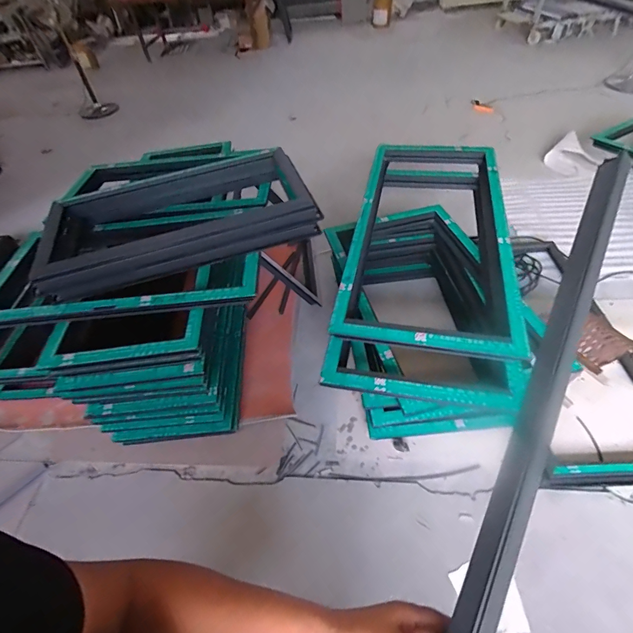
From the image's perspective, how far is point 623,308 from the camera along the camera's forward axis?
188.4 centimetres

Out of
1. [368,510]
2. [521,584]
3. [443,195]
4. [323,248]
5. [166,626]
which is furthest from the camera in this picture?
[443,195]

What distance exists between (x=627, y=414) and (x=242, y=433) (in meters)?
1.584

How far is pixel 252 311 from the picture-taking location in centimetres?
201.5

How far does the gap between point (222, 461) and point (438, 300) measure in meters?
1.416

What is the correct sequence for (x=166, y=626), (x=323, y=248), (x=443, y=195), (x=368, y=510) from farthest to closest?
(x=443, y=195)
(x=323, y=248)
(x=368, y=510)
(x=166, y=626)

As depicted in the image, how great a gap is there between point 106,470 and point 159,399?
1.711ft

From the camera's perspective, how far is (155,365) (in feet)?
3.724

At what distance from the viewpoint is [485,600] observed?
0.319 metres

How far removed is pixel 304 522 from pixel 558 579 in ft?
2.763

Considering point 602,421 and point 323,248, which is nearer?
point 602,421

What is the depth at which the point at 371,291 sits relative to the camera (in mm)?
2084

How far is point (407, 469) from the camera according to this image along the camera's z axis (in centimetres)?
142.0

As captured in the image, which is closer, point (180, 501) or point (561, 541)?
point (561, 541)

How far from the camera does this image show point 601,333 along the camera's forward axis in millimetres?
1469

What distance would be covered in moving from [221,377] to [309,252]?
1035 mm

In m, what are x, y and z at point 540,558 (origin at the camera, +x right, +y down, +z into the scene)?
(0.723, 0.780, 1.192)

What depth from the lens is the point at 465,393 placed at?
1.042 metres

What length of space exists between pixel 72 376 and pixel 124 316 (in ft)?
0.834

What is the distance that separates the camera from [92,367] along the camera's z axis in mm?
1128

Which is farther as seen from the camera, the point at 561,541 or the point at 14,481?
the point at 14,481

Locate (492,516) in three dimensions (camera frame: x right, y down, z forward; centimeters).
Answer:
(16.7, 18.9, 35.0)

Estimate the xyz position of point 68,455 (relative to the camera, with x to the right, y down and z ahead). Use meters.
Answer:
(-1.057, 0.595, 1.576)
